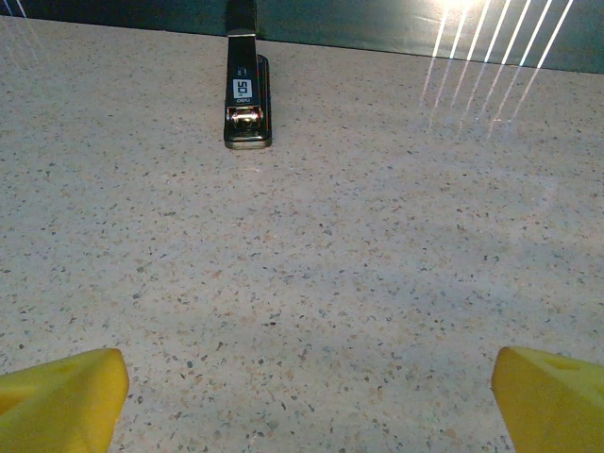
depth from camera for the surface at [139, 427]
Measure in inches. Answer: approximately 6.0 in
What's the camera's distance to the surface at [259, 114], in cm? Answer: approximately 26.7 cm
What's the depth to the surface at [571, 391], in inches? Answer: approximately 2.7 in
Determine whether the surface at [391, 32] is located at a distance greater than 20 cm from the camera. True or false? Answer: true
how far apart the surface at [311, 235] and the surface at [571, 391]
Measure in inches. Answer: approximately 6.6 in
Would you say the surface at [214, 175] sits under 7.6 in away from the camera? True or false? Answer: false
